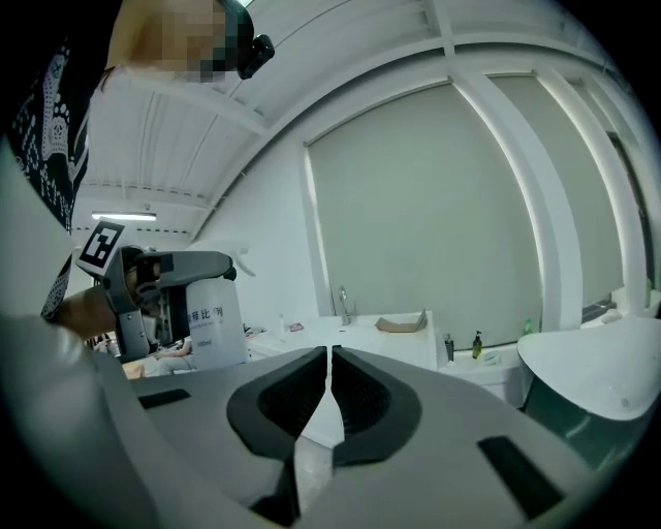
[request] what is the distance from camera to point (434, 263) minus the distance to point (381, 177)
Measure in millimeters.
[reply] -156
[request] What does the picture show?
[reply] A fisheye view from a gripper shows a person using another gripper device to hold a white spray bottle in a bright room with a sink and a tub.
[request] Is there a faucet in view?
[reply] Yes, there is a faucet by the white counter.
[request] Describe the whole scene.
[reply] The room is bright, with white walls, a sloped white ceiling and large windows covered by pale blinds. A white counter with a faucet stands near the windows, and a tub with a white interior and dark green outside is on the right. In front, a person in a black patterned top is partly visible on the left, with dark gripper jaws at the bottom of the view.
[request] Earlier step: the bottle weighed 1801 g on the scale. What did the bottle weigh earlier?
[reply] The bottle weighed 1801 g.
